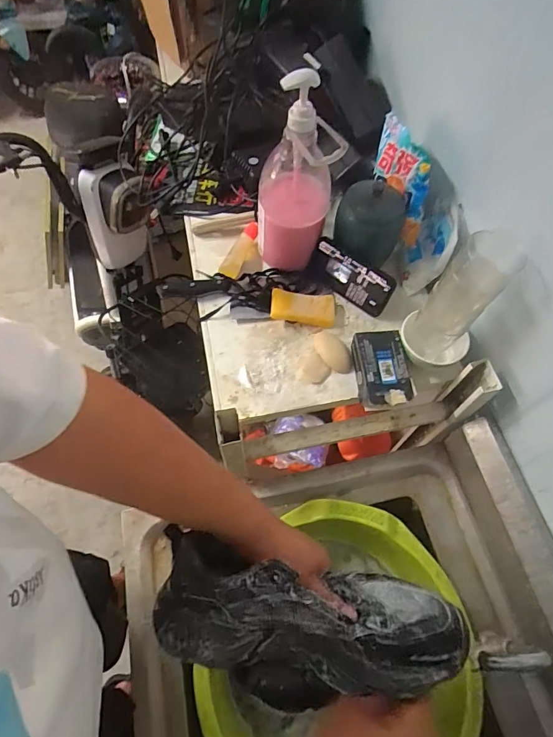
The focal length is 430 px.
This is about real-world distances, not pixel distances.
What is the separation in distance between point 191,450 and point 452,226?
524 mm

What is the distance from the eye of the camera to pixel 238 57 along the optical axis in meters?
0.809

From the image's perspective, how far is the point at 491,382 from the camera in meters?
0.604

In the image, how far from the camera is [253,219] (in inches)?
30.41

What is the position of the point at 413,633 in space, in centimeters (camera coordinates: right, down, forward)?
(12.1, 23.3, 37.8)

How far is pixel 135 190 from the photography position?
91.4 centimetres

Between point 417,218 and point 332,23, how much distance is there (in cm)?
51.2

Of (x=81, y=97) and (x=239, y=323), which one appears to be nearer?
(x=239, y=323)

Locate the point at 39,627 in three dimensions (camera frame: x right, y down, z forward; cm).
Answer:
(-17.5, 19.1, 31.7)

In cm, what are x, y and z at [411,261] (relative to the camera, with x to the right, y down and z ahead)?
(23.2, -18.5, 73.2)

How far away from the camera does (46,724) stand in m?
0.309

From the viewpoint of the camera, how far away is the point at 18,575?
28.5cm

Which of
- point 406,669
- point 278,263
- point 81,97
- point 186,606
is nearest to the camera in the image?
point 406,669

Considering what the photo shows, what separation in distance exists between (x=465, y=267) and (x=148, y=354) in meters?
0.898

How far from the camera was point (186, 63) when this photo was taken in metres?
0.928

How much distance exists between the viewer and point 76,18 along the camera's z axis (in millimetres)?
2082

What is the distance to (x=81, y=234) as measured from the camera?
1406 mm

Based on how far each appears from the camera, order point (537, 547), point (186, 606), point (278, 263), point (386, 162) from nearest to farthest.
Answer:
1. point (186, 606)
2. point (537, 547)
3. point (386, 162)
4. point (278, 263)

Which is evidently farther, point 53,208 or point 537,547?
point 53,208

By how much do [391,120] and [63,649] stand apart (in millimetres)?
760

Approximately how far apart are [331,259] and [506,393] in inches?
13.18

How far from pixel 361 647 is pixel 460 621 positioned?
0.096 metres

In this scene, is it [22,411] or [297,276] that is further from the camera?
[297,276]
